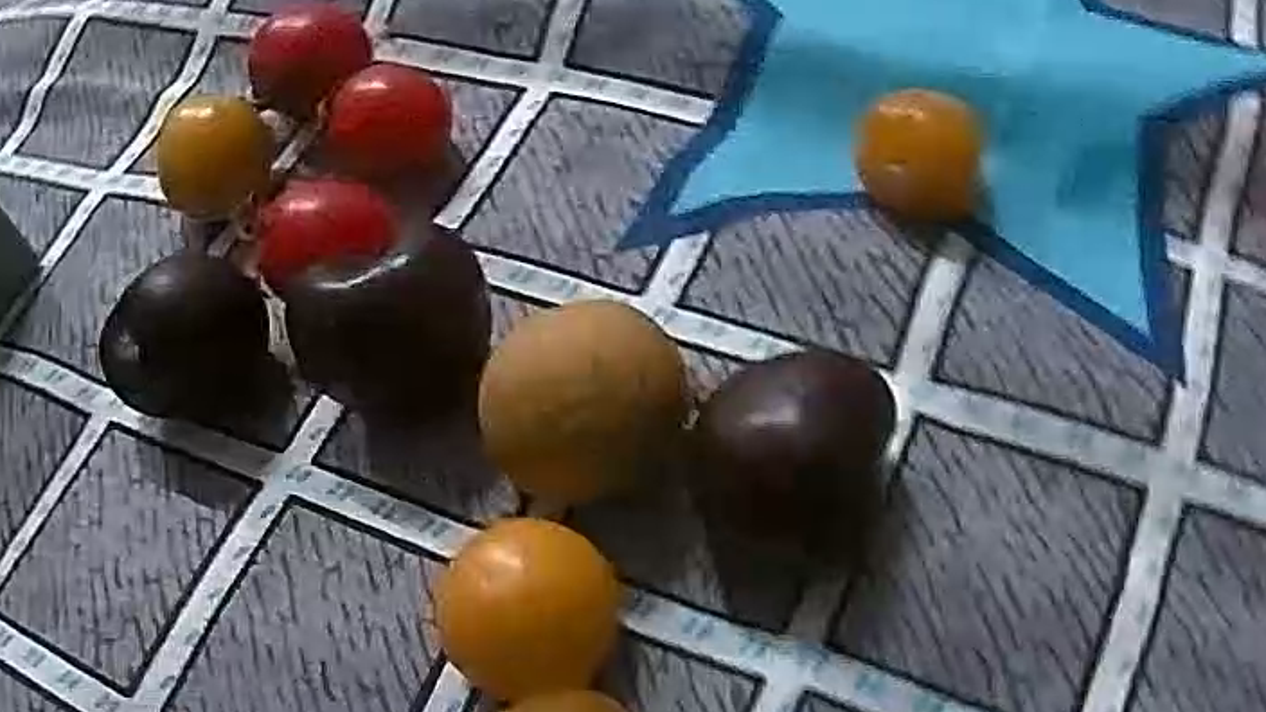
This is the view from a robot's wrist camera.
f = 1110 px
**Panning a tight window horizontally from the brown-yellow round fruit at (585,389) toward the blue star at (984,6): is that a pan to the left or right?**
right

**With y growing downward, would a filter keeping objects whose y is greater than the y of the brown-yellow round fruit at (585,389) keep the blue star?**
no

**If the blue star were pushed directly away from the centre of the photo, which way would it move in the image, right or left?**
right

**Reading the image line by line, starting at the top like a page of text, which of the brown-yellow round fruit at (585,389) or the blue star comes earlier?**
the blue star

